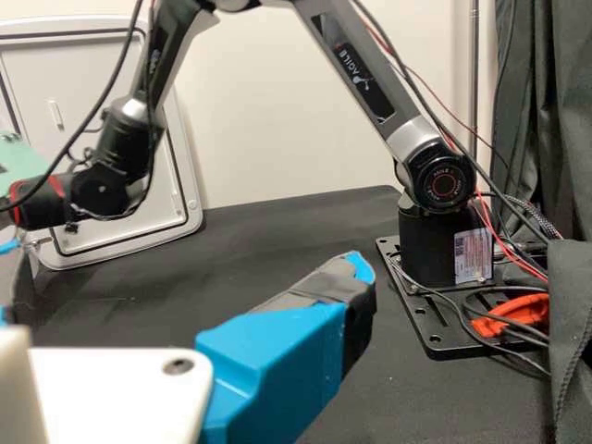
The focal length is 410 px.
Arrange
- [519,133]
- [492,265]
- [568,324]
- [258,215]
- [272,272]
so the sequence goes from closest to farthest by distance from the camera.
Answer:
[568,324]
[492,265]
[272,272]
[519,133]
[258,215]

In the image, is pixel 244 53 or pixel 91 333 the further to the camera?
pixel 244 53

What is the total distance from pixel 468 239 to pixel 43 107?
59.5 cm

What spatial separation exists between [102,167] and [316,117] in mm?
468

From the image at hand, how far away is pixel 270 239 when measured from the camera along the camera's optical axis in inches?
26.24

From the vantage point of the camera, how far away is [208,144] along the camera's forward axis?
807mm

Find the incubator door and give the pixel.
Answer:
(92,140)

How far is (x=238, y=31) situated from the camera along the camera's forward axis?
74.7cm

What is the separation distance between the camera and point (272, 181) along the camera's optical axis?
2.767ft

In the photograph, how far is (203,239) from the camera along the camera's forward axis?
71.1 cm

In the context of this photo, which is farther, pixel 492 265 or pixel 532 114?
pixel 532 114

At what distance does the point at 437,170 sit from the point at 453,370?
0.171 meters

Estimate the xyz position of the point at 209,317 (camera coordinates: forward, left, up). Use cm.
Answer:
(46.7, 9.5, -10.6)

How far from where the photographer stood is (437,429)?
288mm

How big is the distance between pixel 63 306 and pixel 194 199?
271mm

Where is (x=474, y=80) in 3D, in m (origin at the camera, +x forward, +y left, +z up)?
(0.731, -0.316, 0.250)

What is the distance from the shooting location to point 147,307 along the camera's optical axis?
51.3cm

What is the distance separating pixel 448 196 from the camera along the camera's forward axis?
1.271ft
